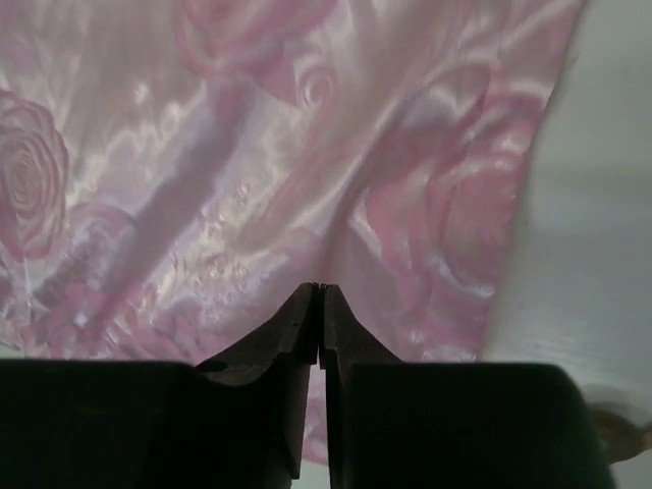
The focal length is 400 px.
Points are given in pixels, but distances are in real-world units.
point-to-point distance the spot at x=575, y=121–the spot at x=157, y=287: 27.5cm
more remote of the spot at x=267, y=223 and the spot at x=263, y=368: The spot at x=267, y=223
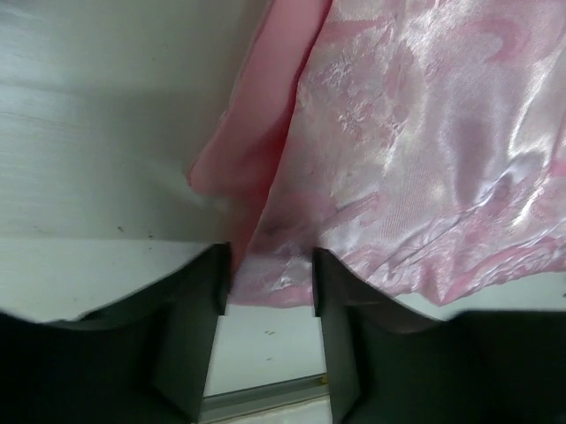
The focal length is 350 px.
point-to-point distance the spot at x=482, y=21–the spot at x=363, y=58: 4.8cm
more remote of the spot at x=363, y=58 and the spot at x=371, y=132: The spot at x=371, y=132
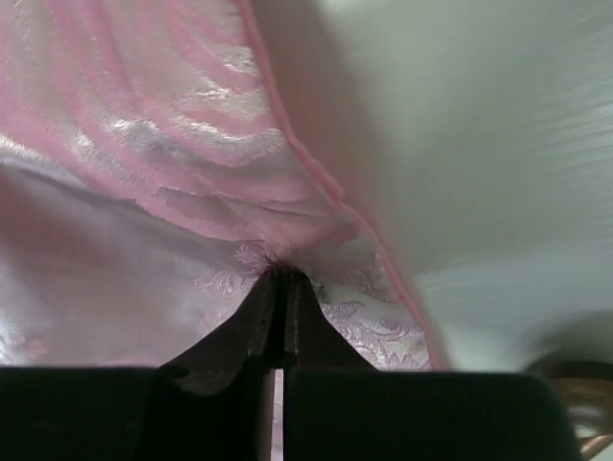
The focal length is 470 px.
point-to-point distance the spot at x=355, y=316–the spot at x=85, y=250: 9.9cm
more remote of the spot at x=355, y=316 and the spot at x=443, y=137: The spot at x=355, y=316
